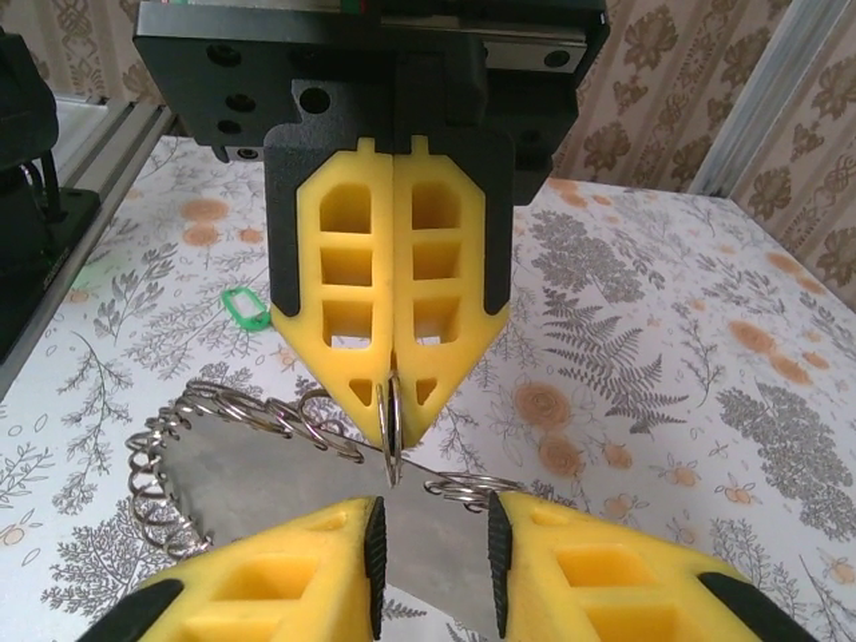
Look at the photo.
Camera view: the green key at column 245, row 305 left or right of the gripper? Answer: Left
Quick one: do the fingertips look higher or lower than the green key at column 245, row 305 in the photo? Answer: Lower
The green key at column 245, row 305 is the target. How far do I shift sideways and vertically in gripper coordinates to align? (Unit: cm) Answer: Left: 13.3 cm; down: 7.7 cm
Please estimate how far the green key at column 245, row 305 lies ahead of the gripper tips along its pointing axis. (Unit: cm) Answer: 27.6 cm
